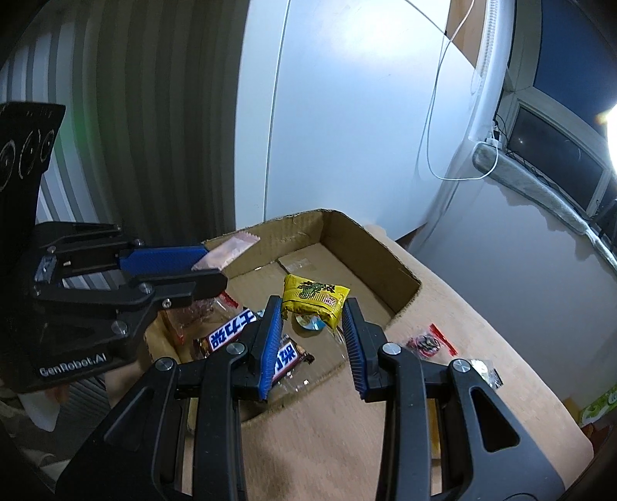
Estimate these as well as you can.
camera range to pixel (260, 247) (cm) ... 28
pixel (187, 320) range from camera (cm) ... 20
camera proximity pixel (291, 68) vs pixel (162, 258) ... pixel (162, 258)
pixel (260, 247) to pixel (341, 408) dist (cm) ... 20
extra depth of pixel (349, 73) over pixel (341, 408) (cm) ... 3
